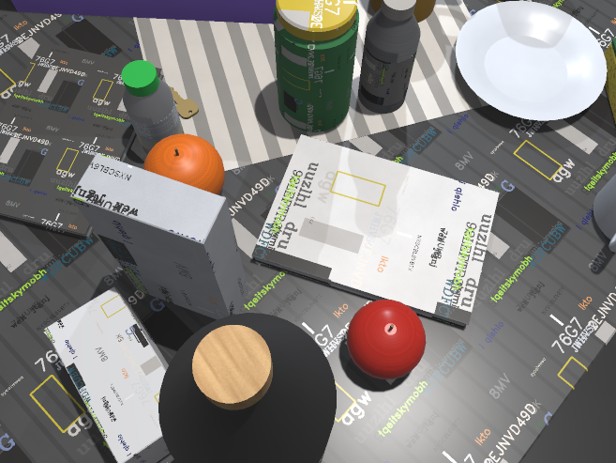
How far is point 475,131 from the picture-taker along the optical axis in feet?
2.145

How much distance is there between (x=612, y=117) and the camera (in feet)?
2.173

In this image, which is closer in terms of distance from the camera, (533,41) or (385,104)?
(385,104)

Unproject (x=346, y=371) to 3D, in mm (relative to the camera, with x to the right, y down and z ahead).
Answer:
(34, 123, 548)

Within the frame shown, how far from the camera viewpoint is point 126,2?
692 mm

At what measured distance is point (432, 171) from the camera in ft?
2.077

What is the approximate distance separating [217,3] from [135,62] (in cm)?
17.8

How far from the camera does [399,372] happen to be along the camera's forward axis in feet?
1.663

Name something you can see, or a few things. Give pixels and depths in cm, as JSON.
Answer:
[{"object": "box", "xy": [165, 236], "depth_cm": 40.9}, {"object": "bottle", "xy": [149, 104], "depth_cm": 55.9}, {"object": "key", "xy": [185, 105], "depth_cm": 65.9}]

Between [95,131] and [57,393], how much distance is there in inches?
10.12

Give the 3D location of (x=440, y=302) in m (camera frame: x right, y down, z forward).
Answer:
(0.120, 0.064, 0.561)

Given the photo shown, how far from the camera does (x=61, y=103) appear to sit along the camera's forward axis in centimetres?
64.8

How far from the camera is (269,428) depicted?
267mm

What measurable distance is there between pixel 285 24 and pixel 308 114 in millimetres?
110

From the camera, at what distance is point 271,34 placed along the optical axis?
70.5 cm

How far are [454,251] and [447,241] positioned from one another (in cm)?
1.1
